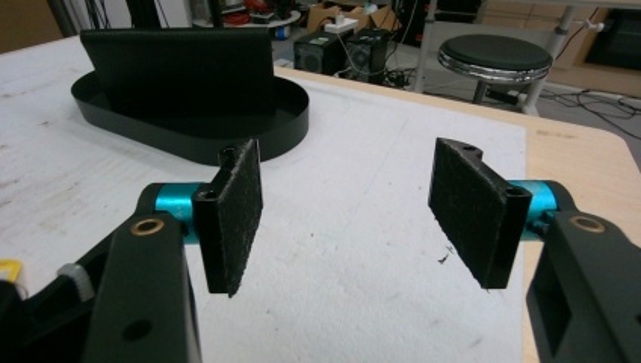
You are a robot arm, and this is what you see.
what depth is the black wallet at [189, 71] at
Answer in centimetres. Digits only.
34.7
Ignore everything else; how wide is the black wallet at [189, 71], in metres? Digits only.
0.095
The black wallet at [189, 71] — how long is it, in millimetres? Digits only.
186
